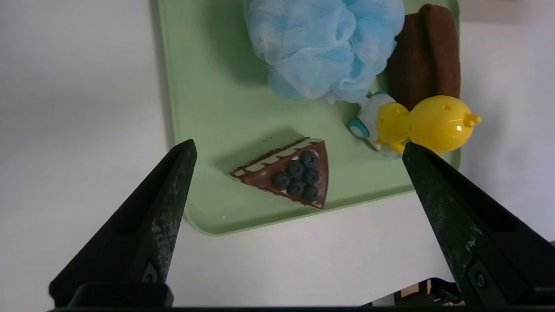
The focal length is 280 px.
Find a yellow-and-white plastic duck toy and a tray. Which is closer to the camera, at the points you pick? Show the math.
Yellow-and-white plastic duck toy: at (436, 125), depth ≈ 24.5 cm
Tray: at (241, 121), depth ≈ 28.3 cm
Depths: 24.5 < 28.3
Answer: yellow-and-white plastic duck toy
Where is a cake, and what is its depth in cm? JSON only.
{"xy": [288, 171], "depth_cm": 25.2}
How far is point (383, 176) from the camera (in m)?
0.358
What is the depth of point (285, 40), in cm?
20.8
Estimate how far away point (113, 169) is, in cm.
24.3
